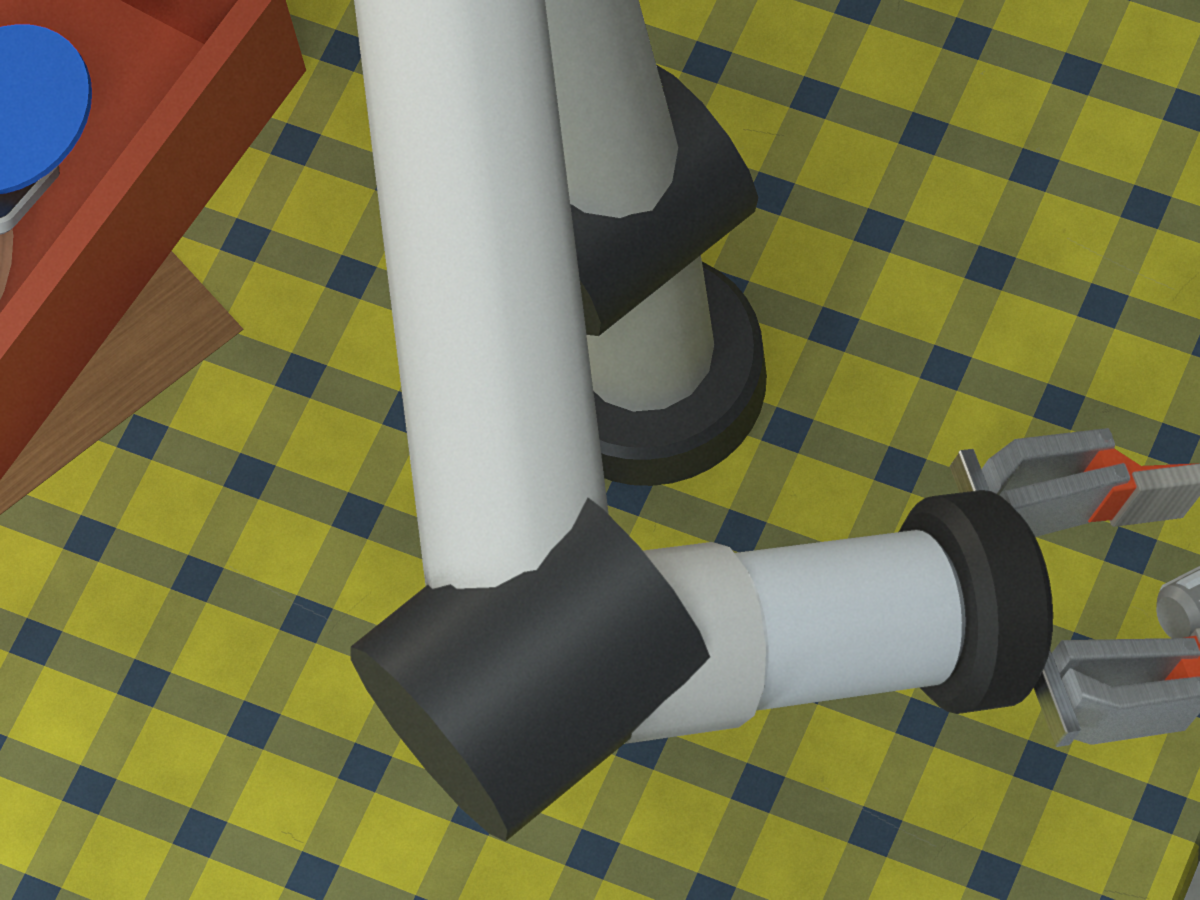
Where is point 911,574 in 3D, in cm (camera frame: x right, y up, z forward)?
(10.3, -4.1, 147.5)

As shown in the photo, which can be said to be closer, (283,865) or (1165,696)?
(1165,696)

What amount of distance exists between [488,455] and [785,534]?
58.0 centimetres

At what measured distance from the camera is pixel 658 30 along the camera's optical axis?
2105mm

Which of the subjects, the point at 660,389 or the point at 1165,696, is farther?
the point at 660,389

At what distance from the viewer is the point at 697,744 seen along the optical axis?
76.55 inches

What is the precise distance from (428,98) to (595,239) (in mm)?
403

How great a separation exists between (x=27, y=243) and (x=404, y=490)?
0.224 m

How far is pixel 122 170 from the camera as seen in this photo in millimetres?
2010

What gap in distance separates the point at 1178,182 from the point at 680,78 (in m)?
0.239

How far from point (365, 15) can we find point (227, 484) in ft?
1.998

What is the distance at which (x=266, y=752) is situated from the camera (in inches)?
77.23

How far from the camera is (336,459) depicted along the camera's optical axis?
6.632ft

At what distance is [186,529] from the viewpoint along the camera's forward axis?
6.605 feet

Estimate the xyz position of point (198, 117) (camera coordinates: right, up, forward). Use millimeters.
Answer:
(-183, 152, 2034)

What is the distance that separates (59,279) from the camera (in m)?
1.989

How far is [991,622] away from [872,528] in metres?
0.510

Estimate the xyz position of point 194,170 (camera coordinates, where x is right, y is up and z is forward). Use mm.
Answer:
(-187, 129, 2057)

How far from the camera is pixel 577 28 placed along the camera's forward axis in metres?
1.719

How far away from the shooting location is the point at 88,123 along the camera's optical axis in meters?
2.107
